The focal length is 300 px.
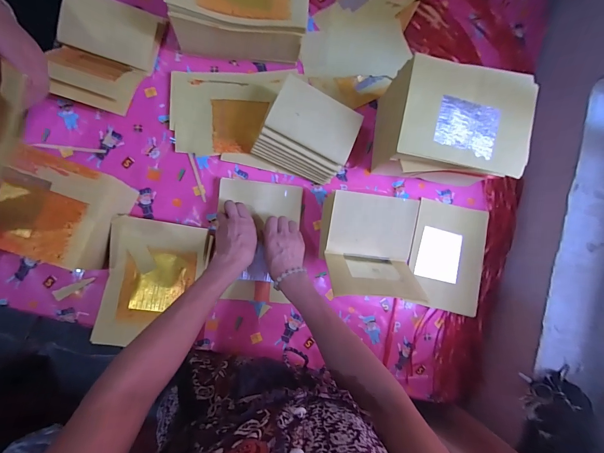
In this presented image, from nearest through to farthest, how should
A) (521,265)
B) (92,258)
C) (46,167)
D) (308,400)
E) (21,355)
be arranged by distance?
1. (308,400)
2. (46,167)
3. (92,258)
4. (521,265)
5. (21,355)

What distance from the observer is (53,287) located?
1.814ft

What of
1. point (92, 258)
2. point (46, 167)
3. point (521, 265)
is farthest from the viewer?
point (521, 265)

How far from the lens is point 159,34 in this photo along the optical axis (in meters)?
0.578

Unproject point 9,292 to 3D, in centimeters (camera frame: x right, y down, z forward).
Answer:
(-52.8, 11.9, 54.8)

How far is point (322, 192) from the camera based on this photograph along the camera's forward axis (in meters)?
0.638

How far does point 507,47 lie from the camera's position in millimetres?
731

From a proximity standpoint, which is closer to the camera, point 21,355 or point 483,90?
point 483,90

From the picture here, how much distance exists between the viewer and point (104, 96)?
53.9cm

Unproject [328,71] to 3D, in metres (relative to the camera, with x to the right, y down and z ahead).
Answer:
(0.059, -0.338, 0.666)

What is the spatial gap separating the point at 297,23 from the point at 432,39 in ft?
1.140

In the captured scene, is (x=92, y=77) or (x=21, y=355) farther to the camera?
(x=21, y=355)

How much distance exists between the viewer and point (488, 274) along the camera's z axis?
0.649 m

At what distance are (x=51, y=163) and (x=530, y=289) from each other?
856 mm

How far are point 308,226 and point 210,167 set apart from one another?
23.0cm

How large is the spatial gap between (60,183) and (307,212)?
1.379 ft

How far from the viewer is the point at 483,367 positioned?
609 millimetres

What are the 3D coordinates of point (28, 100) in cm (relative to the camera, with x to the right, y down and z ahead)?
(-33.3, -15.3, 37.0)

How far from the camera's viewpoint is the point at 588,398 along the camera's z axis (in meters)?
0.508

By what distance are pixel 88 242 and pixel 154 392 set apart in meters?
0.273

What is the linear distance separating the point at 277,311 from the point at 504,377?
17.21 inches

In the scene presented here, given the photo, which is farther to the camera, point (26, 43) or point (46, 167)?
point (46, 167)

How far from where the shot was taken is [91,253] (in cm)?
50.2
